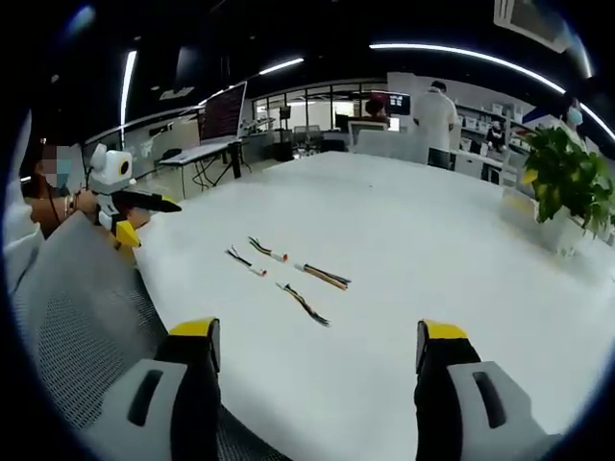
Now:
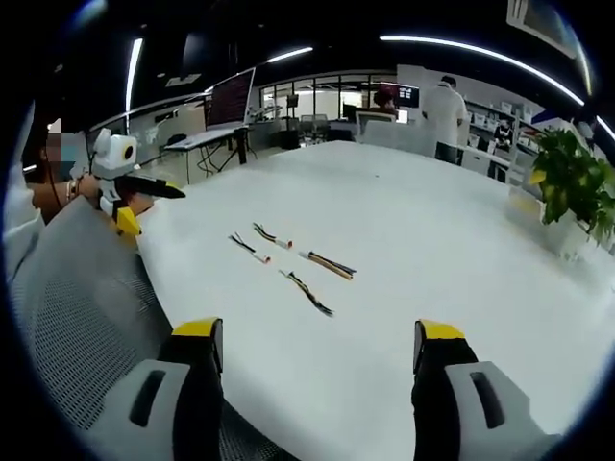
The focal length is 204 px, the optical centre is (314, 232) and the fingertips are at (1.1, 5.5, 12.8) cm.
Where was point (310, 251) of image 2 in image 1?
[305, 263]
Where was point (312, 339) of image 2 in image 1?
[310, 349]
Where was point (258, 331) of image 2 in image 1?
[255, 342]
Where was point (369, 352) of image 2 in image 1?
[366, 360]
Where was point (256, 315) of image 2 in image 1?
[253, 326]
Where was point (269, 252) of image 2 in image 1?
[265, 265]
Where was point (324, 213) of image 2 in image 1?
[318, 225]
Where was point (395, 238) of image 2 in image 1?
[389, 246]
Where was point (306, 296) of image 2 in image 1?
[302, 307]
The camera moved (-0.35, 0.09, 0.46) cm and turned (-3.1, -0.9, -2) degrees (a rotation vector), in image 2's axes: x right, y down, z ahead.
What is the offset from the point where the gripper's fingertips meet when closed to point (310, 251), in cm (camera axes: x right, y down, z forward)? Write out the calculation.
Same point in image 1: (305, 263)
Lens distortion: small
Corrected for the turn = (305, 263) rotated by (3.1, 0.9, 2) degrees = (307, 252)
Shift in x = 307 − 310 = -3 px, too small to triangulate
Estimated depth ≈ 28.3 cm
Right of the camera = (x − centre x) × depth ÷ focal length = (310 − 314) × 28.3 ÷ 204 = -0.6 cm
Down from the camera = (y − centre y) × depth ÷ focal length = (251 − 232) × 28.3 ÷ 204 = 2.6 cm
From the fingertips = (right, down, depth) − fingertips = (-0.6, 2.6, 28.3) − (1.1, 5.5, 12.8) = (-1.7, -2.9, 15.5) cm
Would closing now pinch that exact spot? no
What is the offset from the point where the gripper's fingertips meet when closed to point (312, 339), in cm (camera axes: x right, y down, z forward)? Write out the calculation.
Same point in image 1: (310, 349)
Lens distortion: too large to triangulate
Estimated depth ≈ 17.4 cm
Right of the camera ≈ -0.1 cm
Down from the camera ≈ 10.2 cm
From the fingertips = (right, down, depth) − fingertips = (-0.1, 10.2, 17.4) − (1.1, 5.5, 12.8) = (-1.2, 4.7, 4.6) cm
Would closing now pinch that exact spot? no
